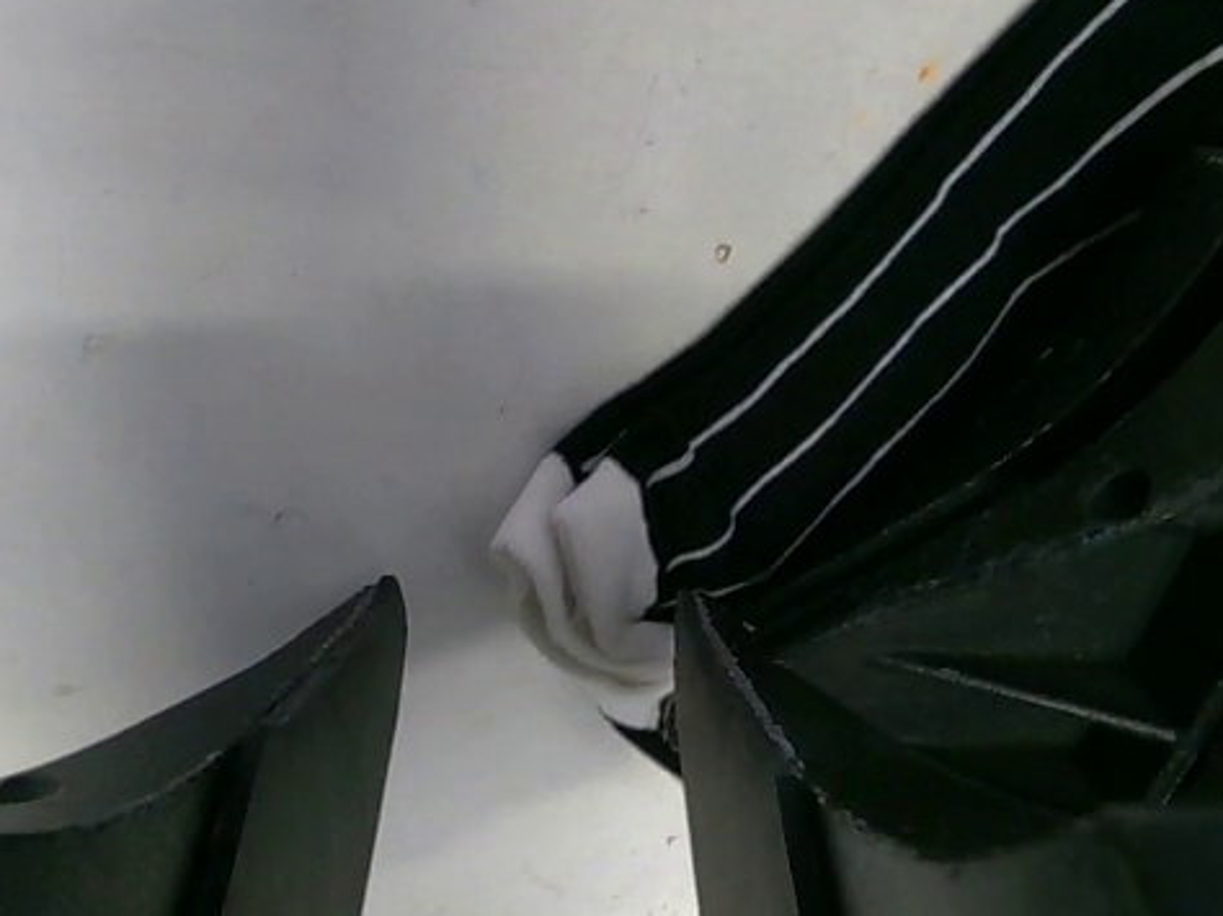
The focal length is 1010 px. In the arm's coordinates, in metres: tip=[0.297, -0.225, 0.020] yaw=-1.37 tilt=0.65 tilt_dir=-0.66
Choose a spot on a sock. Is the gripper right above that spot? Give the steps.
Sock: at (700, 481)
Spot straight below the gripper: (501, 574)
Offset right in the image ≈ 0.031 m
Offset up in the image ≈ 0.012 m
Image right, in the arm's axes = (cos(yaw), sin(yaw)) = (cos(-1.37), sin(-1.37)) = (0.199, -0.980)
Image up, in the arm's axes = (-sin(yaw), cos(yaw)) = (0.980, 0.199)
Move = offset right * image right + offset up * image up = 0.031 * (0.199, -0.980) + 0.012 * (0.980, 0.199) = (0.018, -0.028) m
New position = tip + move = (0.297, -0.225) + (0.018, -0.028) = (0.315, -0.253) m
Length of the move = sqrt(0.018^2 + (-0.028)^2) = 0.033 m
Lined up (within 0.02 m)? 0.033 >= 0.02, so no
